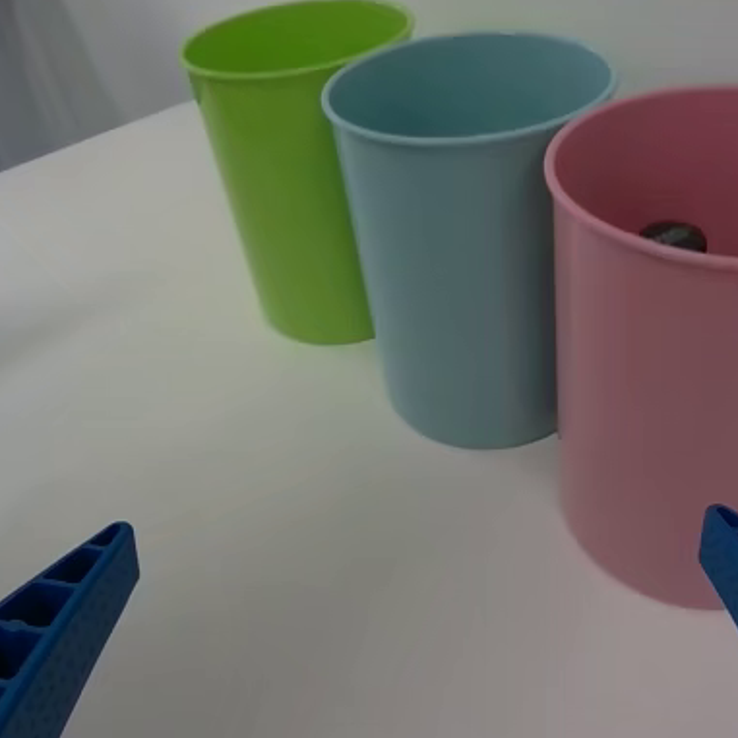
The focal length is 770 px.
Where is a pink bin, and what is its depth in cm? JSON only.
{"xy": [713, 413], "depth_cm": 31.2}
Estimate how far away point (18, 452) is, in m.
0.546
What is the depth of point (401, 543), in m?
0.451
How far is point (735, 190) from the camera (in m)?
0.402
